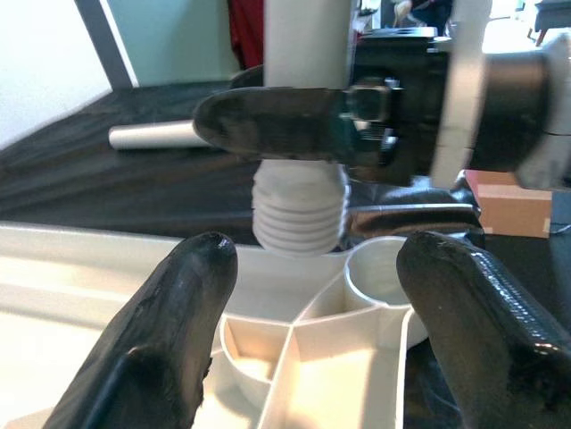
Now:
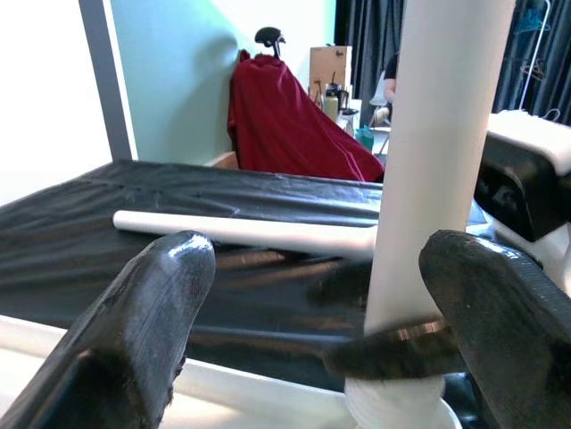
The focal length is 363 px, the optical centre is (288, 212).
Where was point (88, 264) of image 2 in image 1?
[86, 182]
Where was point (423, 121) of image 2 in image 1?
out of view
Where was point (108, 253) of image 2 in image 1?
[105, 170]
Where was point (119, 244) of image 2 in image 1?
[118, 161]
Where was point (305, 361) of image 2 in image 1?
hidden
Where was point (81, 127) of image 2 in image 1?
[71, 56]
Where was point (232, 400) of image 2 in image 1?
hidden
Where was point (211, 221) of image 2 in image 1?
hidden
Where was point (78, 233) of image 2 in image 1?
[77, 157]
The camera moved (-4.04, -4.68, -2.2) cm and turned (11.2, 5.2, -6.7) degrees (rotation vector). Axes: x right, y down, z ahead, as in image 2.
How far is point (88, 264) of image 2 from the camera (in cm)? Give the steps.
Same point in image 1: (86, 182)
Lens distortion: small
Without the rotation = (86, 182) rotated by (-11.2, -5.2, 6.7) degrees = (42, 227)
Disparity in x = 42 − 88 = -46 px
Pixels from centre = 42 − 288 = -246 px
Depth = (focal length × move right − pixels from centre × move ahead) ÷ disparity = (363 × (-4.04) − (-246) × (-2.2)) ÷ (-46) = (-1466.52 − 541.2) ÷ (-46) = -2007.72 ÷ (-46) = 43.6 cm
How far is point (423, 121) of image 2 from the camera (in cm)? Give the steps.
Same point in image 1: out of view, so can't triangulate
Estimated depth ≈ 13.3 cm
